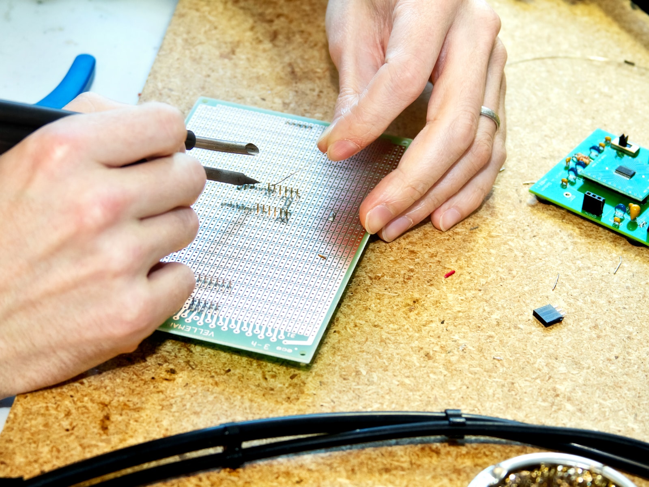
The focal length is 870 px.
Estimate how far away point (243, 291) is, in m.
0.388
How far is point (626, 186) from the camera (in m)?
0.433
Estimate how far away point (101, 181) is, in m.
0.340
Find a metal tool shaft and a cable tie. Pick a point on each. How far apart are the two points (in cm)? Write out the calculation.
Metal tool shaft: pixel (226, 146), depth ≈ 38.8 cm
Cable tie: pixel (232, 446), depth ≈ 34.3 cm
Difference across the image ≈ 12.4 cm
Depth difference = 38.8 - 34.3 = 4.5 cm
Distance = √(difference across the image² + depth difference²) = √(12.4² + 4.5²) = 13.2 cm
